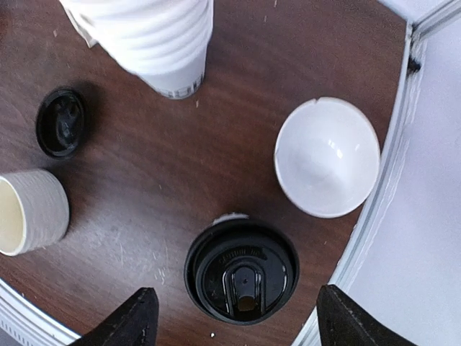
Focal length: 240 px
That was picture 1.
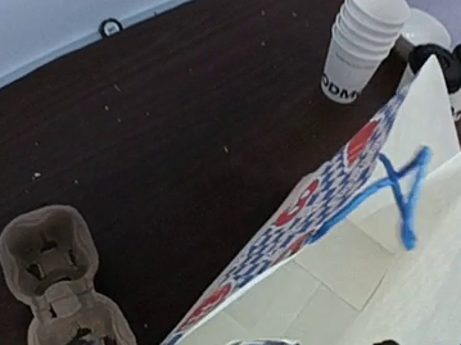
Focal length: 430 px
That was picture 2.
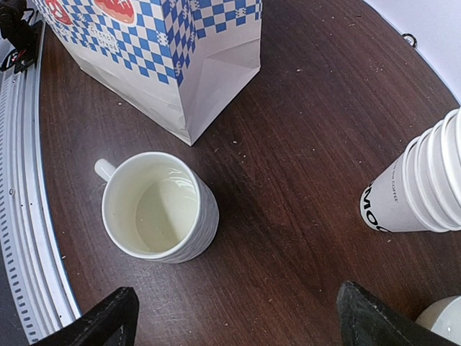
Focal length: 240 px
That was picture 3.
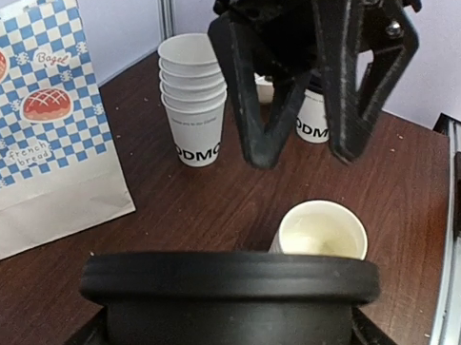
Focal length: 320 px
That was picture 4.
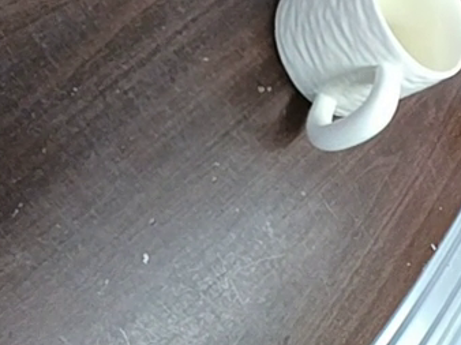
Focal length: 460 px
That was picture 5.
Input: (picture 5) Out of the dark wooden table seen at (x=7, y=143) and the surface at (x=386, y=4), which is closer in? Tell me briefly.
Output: The dark wooden table seen at (x=7, y=143) is closer to the camera.
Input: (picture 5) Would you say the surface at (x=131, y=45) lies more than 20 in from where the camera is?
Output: no
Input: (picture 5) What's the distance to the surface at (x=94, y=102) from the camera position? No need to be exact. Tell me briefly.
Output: I'd say 9 in.
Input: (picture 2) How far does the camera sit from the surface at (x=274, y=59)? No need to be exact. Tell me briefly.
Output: The surface at (x=274, y=59) sits about 27 in away.
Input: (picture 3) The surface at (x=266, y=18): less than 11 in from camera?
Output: no
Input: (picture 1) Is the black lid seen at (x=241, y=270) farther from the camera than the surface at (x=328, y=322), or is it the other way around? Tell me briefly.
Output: The black lid seen at (x=241, y=270) is further.
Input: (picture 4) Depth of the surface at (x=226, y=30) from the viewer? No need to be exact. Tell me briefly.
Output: About 6 in from the camera.
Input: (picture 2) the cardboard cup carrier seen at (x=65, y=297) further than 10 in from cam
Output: yes
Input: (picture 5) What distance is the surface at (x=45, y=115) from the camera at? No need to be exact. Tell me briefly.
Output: 8 in.
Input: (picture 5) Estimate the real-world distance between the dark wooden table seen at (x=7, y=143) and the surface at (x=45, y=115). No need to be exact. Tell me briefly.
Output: Around 1 in, point to point.
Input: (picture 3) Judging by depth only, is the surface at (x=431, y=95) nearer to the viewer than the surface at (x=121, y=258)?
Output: no
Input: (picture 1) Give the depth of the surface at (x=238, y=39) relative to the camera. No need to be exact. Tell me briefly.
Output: Maybe 11 in.
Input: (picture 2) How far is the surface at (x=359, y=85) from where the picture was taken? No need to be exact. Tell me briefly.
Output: The camera is 24 in from the surface at (x=359, y=85).
